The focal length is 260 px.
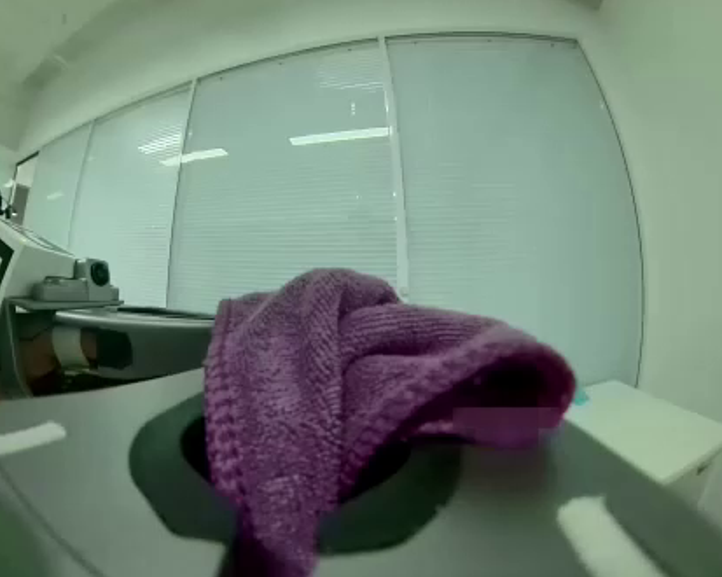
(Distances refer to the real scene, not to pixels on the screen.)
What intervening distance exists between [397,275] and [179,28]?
2.27 m

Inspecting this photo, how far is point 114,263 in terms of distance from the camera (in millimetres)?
1172

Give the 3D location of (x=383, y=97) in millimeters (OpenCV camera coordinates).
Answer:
(137, -849, 1006)

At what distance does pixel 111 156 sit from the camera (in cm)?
115.0

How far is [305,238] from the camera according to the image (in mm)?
1071

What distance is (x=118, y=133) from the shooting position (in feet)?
3.73

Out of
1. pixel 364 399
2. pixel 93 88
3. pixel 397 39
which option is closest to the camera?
pixel 364 399

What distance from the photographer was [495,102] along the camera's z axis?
97.0cm

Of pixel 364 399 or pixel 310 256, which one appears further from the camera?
pixel 310 256

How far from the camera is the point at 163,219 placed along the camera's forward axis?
1.12 m

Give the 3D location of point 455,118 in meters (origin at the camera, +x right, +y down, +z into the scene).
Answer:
(0.444, -0.711, 0.993)

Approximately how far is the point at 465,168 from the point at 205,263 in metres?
1.25

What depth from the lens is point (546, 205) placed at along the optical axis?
987 millimetres

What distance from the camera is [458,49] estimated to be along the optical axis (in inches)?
37.78

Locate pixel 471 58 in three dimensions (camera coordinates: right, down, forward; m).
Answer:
(0.595, -1.052, 0.959)

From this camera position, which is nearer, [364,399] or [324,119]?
[364,399]

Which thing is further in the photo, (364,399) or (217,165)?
(217,165)

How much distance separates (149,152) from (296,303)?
178.6 centimetres

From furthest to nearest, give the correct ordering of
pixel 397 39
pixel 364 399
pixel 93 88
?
1. pixel 93 88
2. pixel 397 39
3. pixel 364 399

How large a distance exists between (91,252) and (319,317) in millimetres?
2054

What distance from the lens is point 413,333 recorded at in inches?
3.45

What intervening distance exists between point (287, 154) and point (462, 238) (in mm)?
837

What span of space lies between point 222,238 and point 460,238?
1037mm
